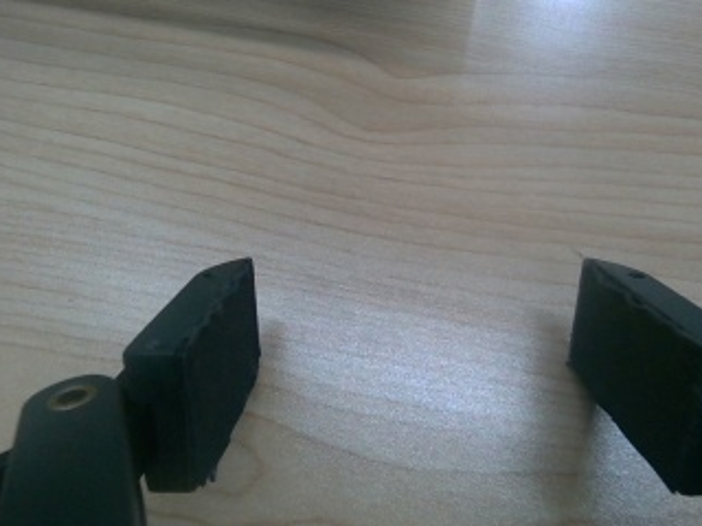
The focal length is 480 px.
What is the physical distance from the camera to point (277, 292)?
11.5cm

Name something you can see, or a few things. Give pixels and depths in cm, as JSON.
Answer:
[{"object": "bare wooden table", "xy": [382, 141], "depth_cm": 13.8}]

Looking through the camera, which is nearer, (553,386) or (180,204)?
(553,386)

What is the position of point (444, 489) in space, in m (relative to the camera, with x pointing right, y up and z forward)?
(0.018, -0.044, 0.092)

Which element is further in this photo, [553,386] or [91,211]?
[91,211]

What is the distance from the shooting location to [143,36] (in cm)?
16.6

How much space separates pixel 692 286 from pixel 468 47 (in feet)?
0.33

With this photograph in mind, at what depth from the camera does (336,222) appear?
0.409ft

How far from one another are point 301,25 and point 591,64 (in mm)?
98

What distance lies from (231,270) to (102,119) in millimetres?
92

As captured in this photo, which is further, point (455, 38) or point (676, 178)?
point (455, 38)

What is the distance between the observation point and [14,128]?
0.15 meters

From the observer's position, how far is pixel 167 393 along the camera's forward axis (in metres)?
0.06

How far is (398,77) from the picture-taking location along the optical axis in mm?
151

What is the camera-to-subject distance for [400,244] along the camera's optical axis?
0.12 metres

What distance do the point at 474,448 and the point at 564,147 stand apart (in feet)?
0.29

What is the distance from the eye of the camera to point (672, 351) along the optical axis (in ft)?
0.21

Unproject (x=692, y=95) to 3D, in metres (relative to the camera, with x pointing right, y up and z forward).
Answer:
(0.106, 0.052, 0.142)
